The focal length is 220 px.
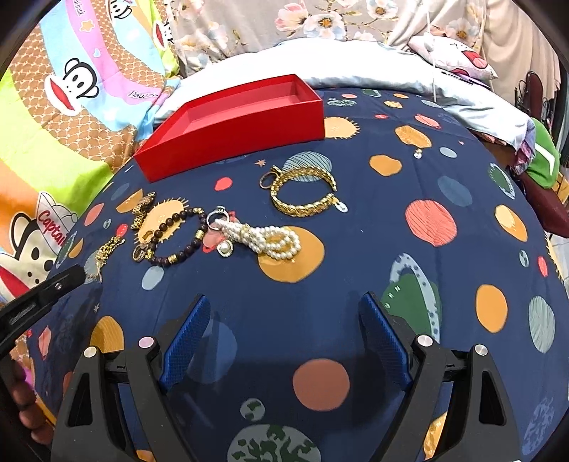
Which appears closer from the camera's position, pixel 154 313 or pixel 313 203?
pixel 154 313

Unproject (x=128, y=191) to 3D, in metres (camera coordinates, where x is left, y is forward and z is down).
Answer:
(0.233, 0.262, -0.071)

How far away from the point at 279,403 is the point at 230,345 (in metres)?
0.05

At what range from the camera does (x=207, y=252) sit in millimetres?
165

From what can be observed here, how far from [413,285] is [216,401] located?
0.453 ft

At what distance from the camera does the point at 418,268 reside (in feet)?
0.41

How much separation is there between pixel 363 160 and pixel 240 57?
1.07 metres

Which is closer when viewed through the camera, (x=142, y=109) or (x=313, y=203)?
(x=313, y=203)

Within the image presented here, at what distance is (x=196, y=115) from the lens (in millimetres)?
389

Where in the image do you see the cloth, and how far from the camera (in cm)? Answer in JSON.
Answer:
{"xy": [445, 227], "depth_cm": 14.0}

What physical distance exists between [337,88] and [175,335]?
50.7 cm

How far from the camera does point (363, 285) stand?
0.13m

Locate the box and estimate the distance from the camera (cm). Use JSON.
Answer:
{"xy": [231, 124], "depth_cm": 21.1}

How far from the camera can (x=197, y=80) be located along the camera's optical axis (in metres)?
0.66

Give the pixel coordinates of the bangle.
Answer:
(304, 195)

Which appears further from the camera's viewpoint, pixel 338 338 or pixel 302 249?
pixel 302 249

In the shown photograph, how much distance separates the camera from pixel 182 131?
355 mm

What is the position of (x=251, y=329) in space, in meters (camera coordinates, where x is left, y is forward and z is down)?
(0.020, 0.123, 0.054)

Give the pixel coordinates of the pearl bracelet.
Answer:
[265, 238]

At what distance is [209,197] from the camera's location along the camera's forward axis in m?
0.21

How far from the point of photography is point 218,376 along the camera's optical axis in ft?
0.35
